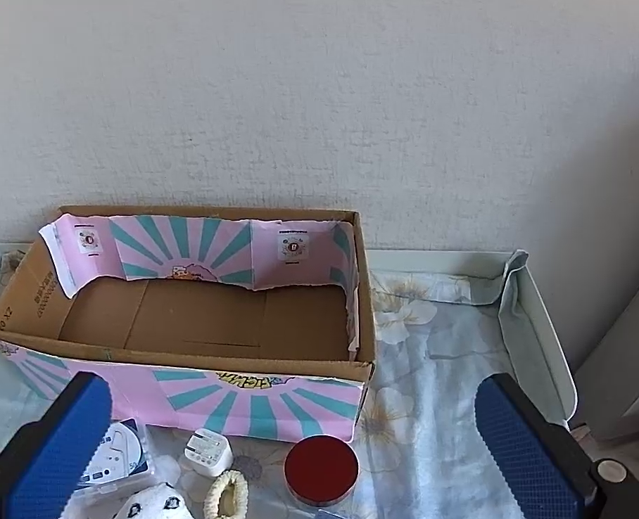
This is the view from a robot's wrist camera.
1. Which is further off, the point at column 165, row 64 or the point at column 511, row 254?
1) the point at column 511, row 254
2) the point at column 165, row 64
1
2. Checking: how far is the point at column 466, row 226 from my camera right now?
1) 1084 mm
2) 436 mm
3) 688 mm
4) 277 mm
2
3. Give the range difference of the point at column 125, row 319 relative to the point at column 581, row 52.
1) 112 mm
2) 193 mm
1
